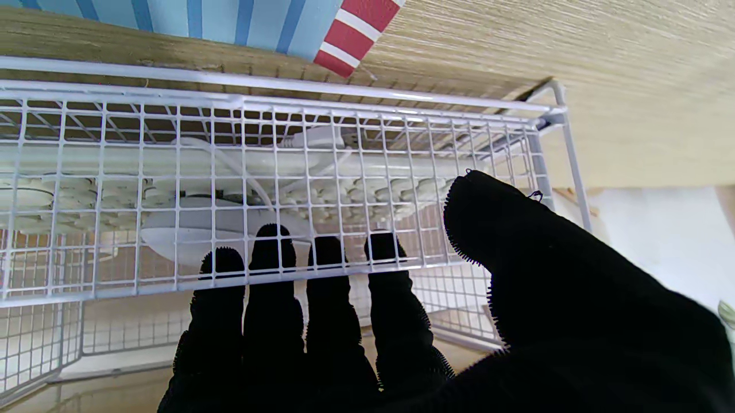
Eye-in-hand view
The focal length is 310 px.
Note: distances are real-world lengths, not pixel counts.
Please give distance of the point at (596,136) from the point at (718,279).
56.4 centimetres

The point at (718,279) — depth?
57.7 centimetres

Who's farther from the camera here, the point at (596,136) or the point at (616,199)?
The point at (616,199)

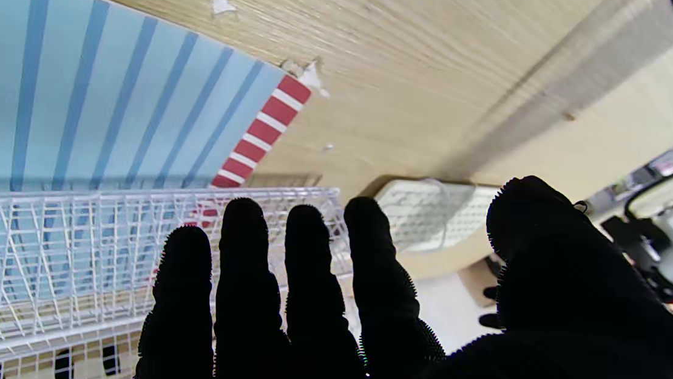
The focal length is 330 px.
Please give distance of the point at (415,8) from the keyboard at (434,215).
29.0 centimetres

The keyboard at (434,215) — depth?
42.3 centimetres

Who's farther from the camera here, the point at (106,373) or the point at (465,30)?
The point at (106,373)

